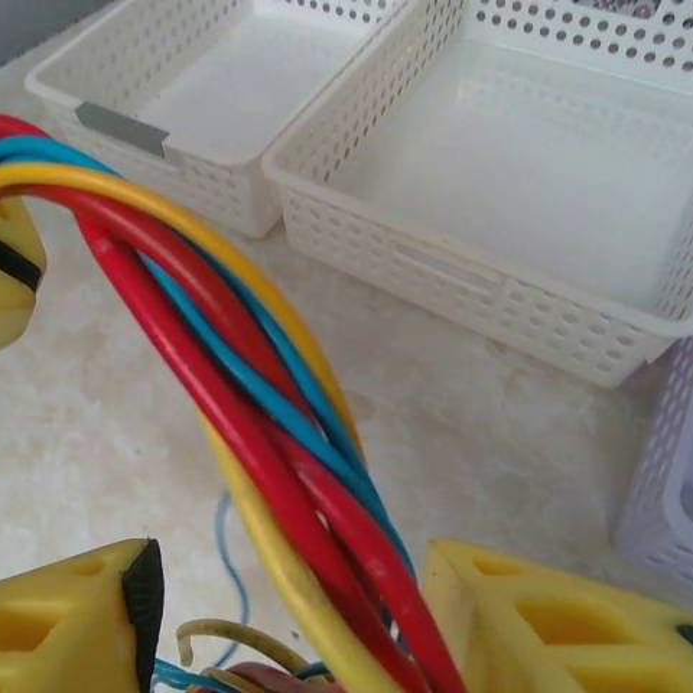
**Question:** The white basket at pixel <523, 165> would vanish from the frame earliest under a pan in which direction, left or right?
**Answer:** left

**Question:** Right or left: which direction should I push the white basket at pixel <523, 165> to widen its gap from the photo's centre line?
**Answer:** right

